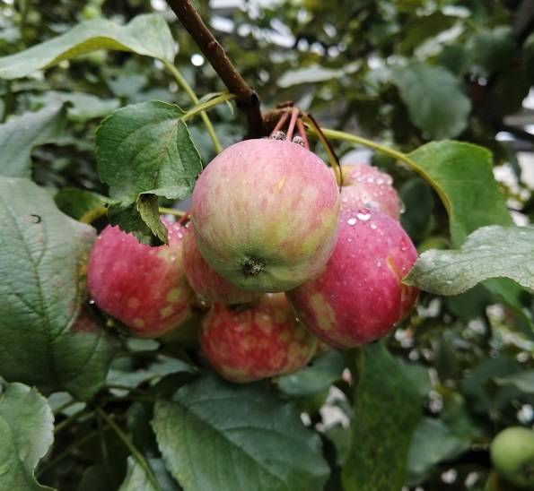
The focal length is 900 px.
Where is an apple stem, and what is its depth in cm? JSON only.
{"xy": [293, 123], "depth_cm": 34.2}
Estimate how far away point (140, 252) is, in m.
0.347
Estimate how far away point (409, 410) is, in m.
0.421
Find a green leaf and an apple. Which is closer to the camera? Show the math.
Green leaf: pixel (237, 440), depth ≈ 36.2 cm
Apple: pixel (265, 214), depth ≈ 29.7 cm
Compare the depths: 29.7 < 36.2
Closer: apple
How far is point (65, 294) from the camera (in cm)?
35.3
